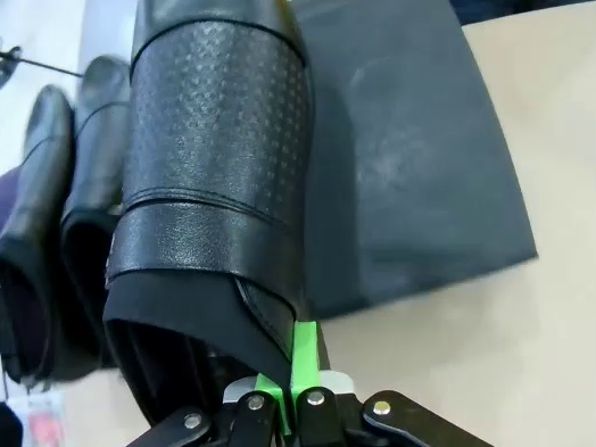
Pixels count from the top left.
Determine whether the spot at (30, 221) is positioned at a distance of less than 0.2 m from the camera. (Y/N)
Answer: N.
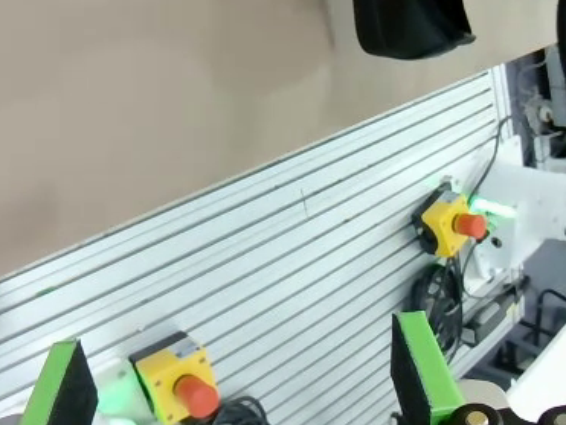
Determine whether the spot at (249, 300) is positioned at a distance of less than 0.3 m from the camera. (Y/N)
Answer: N.
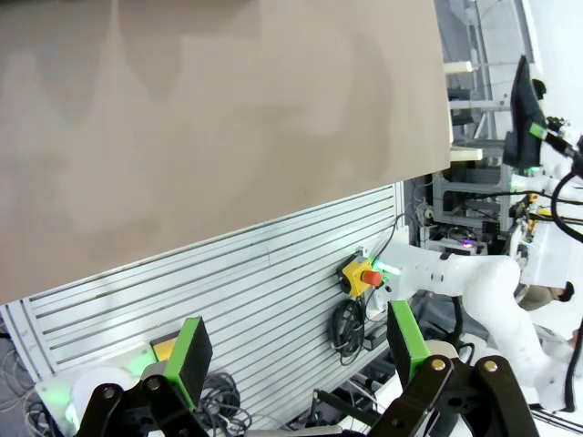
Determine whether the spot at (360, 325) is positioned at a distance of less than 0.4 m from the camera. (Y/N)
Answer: N.
